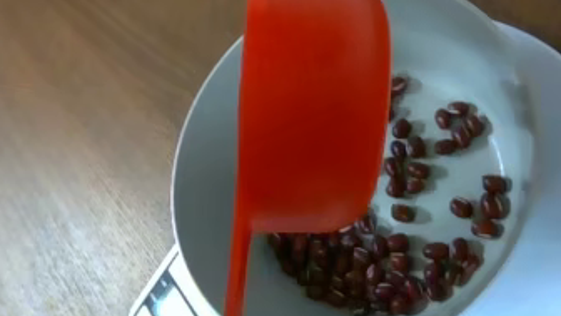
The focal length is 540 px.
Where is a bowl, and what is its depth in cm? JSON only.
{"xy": [453, 52], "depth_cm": 17.6}
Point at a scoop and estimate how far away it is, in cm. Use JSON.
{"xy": [316, 67], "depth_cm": 10.2}
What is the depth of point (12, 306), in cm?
37.7
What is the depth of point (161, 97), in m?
0.347
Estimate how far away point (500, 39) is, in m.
0.144
